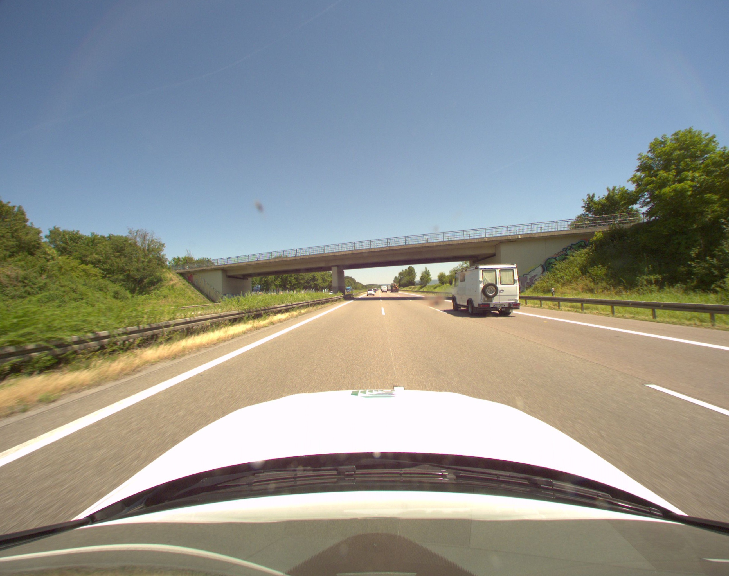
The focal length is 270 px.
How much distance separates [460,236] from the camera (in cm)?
3267

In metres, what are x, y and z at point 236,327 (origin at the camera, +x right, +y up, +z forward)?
(-5.20, -1.59, 10.69)

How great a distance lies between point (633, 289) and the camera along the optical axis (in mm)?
20096

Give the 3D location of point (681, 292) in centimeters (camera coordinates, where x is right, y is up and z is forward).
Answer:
(2101, -38, 1839)

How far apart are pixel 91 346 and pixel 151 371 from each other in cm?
162

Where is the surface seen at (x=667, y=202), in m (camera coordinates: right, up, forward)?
(22.30, 6.23, 20.41)

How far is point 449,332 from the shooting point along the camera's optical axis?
928cm

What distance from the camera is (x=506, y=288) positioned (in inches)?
422

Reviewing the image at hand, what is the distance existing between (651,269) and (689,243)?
2.56m

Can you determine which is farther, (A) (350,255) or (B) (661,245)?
(A) (350,255)

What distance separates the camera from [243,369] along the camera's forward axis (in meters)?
5.37

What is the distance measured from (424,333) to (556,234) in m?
27.6

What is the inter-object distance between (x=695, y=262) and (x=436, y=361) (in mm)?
25012

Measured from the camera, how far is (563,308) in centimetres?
1767

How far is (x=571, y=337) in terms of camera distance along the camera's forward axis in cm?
781

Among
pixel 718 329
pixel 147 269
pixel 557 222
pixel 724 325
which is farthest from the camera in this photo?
pixel 147 269

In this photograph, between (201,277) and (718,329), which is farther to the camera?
(201,277)

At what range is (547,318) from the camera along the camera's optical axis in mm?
12527

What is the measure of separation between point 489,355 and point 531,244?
29.7 metres

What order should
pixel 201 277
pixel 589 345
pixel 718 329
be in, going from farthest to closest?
pixel 201 277 → pixel 718 329 → pixel 589 345

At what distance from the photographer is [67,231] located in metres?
51.1

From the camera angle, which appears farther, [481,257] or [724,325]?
[481,257]

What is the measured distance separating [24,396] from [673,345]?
12.8 meters
